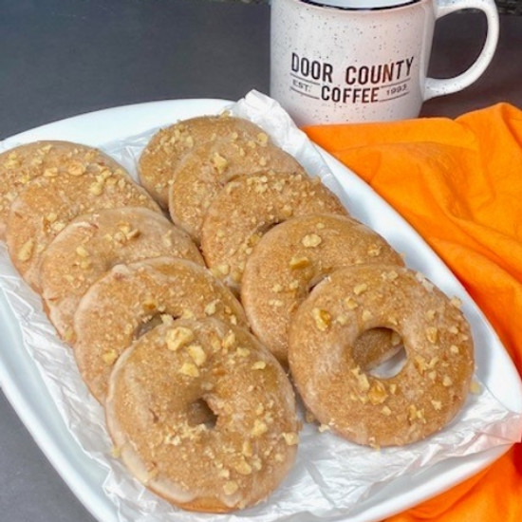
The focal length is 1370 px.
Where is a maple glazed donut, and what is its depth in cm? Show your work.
Pixel: (229, 429)
Opposite edges: (136, 342), (272, 490)
Size in pixels = sqrt((272 - 136)**2 + (490 - 342)**2) = 201 px
True size ~ 8.3 cm
Depth = focal length * true size / size in pixels = 1370 * 8.3 / 201 = 56.6 cm
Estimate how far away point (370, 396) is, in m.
0.584
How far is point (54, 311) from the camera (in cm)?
61.4
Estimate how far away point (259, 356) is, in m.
0.586
